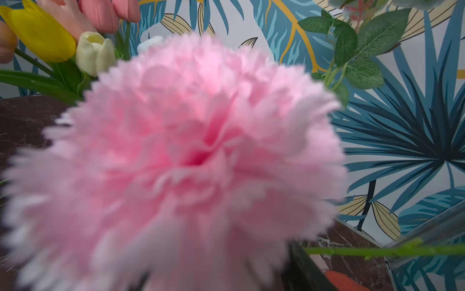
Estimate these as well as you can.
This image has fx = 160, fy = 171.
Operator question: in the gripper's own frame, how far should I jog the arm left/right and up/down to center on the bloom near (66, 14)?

Shift 16.2 cm left and 12.2 cm up.

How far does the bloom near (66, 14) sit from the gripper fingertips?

About 24.3 cm.

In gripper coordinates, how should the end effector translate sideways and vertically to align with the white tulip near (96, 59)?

You'd move 13.9 cm left and 8.5 cm up.

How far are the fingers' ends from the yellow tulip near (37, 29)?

I estimate 22.0 cm.

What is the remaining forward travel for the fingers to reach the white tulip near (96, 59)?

That'd be 12.3 cm.

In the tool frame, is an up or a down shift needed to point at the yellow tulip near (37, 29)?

It's up.

